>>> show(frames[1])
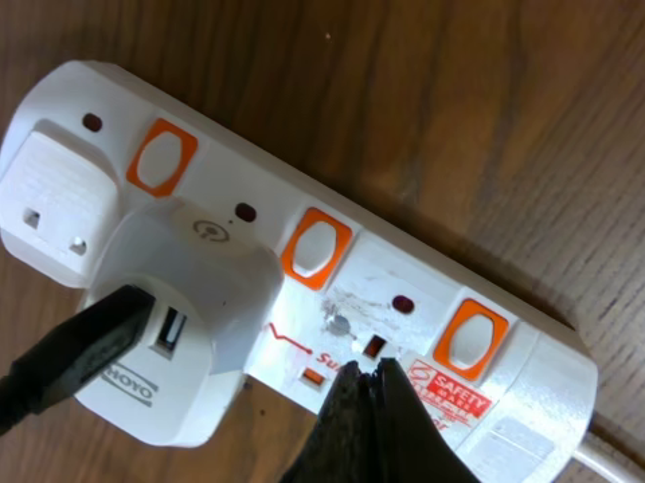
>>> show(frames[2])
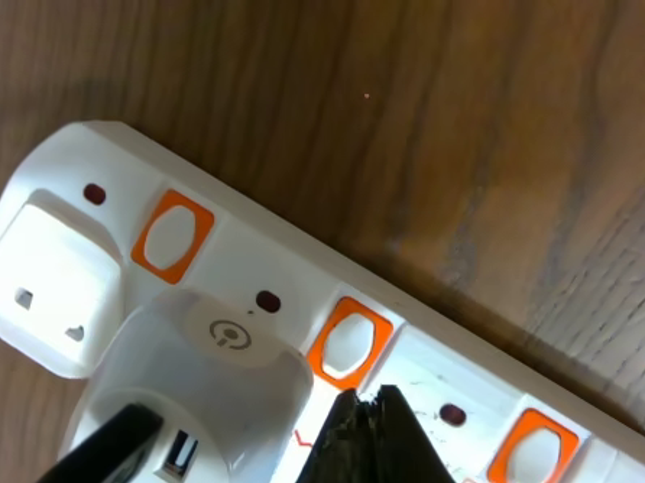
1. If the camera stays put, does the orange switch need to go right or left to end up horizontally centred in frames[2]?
Right.
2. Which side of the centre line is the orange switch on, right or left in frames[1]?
Right.
